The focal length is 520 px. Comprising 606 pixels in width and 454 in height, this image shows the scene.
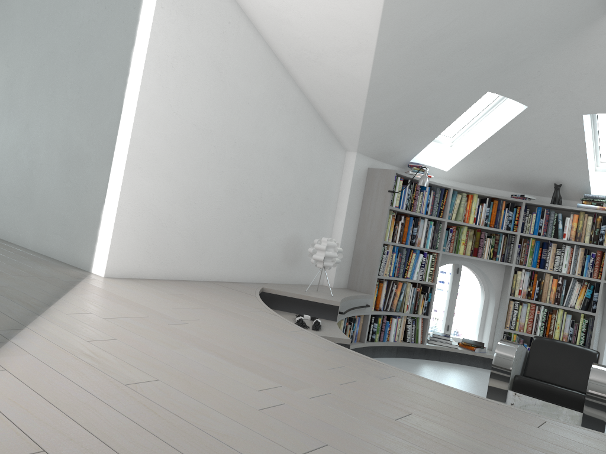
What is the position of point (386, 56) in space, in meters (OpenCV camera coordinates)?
(0.67, -1.24, 4.20)

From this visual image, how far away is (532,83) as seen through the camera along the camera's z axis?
5.18 meters

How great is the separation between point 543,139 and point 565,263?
1.49 m

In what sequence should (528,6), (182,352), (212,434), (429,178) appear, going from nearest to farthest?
(212,434) < (182,352) < (528,6) < (429,178)

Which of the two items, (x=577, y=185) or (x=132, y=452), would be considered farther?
(x=577, y=185)

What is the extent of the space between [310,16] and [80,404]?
11.0 feet

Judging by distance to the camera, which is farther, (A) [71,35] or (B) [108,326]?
(A) [71,35]

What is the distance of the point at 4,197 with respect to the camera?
15.7 ft

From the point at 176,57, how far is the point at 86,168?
42.5 inches

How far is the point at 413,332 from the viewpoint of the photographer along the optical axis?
6.07 metres

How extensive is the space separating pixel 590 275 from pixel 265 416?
5.49 m

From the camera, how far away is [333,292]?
5192 millimetres

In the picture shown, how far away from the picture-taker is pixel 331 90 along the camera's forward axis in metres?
4.81

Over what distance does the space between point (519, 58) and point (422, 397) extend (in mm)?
3750

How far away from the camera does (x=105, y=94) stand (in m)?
3.95

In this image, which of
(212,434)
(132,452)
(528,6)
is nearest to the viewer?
(132,452)

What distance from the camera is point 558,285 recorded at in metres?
6.08

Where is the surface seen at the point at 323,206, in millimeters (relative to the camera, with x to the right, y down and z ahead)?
(214, -55, 5504)

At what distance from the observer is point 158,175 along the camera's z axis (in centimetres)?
389

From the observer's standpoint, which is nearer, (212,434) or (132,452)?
(132,452)

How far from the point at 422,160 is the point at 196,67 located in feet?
10.4

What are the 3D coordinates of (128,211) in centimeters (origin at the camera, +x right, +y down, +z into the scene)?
(-124, 0, 373)

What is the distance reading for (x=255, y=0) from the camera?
4156mm
